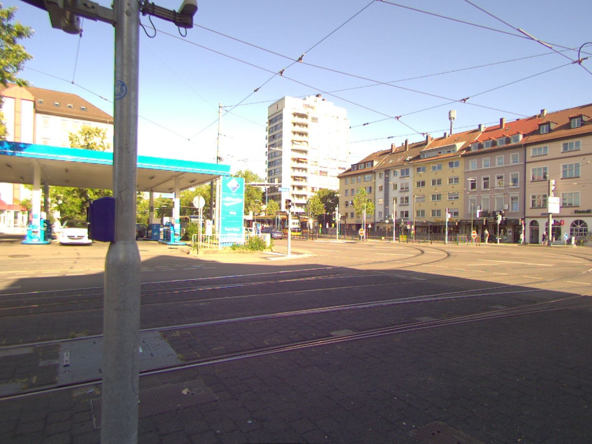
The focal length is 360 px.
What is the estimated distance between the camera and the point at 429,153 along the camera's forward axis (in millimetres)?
70812

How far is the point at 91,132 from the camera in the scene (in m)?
49.9

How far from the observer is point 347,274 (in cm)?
1017

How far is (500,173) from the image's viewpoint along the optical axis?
2326 inches

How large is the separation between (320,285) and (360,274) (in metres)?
2.34

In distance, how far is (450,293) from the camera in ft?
25.3

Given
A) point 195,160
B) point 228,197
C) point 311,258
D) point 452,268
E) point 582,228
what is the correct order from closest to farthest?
point 452,268 → point 311,258 → point 228,197 → point 195,160 → point 582,228

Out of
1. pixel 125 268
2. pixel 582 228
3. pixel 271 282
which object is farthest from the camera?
pixel 582 228

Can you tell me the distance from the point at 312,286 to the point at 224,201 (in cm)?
1240

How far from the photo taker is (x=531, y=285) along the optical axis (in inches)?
360

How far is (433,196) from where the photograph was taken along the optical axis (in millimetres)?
69759

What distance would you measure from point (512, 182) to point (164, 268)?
6012cm

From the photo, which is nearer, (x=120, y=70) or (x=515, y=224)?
(x=120, y=70)

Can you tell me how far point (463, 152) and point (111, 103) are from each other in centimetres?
7008

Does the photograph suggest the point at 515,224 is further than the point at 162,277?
Yes

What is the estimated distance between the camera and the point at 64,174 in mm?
26563

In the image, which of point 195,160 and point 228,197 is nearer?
point 228,197

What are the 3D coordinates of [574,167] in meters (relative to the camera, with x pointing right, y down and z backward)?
(37.80, -7.09, -51.14)

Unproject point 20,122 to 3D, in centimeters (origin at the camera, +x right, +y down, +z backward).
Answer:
(-3673, -1273, -4716)

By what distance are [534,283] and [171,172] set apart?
2172 centimetres

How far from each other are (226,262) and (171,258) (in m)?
2.55

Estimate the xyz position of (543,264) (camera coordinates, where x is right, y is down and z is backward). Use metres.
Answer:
(9.58, 1.58, -14.52)

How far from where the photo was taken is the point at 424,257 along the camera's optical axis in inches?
651
